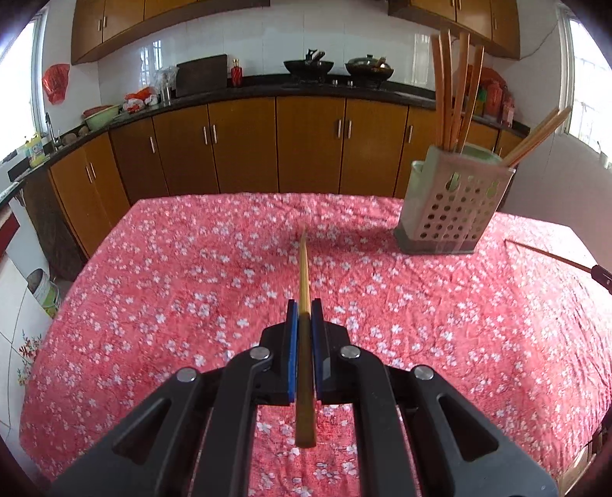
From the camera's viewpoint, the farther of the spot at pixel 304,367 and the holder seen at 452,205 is the holder seen at 452,205.
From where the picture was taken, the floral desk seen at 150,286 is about 9 in away.
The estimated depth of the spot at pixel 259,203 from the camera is 15 in.
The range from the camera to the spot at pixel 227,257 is 11 in.
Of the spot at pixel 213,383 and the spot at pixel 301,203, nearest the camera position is the spot at pixel 213,383.
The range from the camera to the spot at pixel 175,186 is 54 in.
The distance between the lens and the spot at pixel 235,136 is 48 in.
